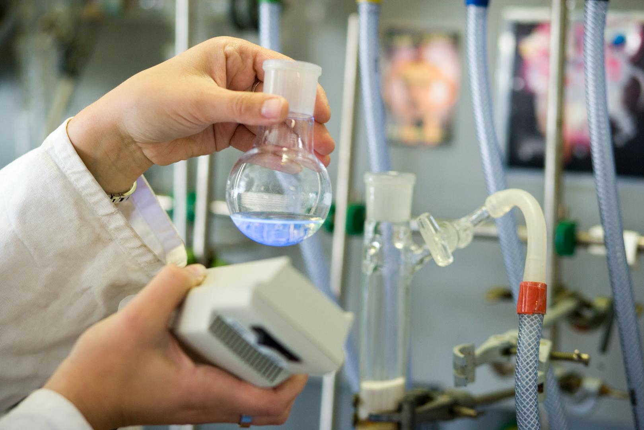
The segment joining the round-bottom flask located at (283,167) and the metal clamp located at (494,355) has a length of 21.1 cm.
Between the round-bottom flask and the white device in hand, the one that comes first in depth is the white device in hand.
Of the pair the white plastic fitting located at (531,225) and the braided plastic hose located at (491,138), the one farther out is the braided plastic hose.
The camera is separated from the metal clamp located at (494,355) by 63.8 cm.
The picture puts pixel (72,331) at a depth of 62.4 cm.
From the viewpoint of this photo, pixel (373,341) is 66.5 cm away.
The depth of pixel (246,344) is 48.4 cm.
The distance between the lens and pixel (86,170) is 60.1 cm.
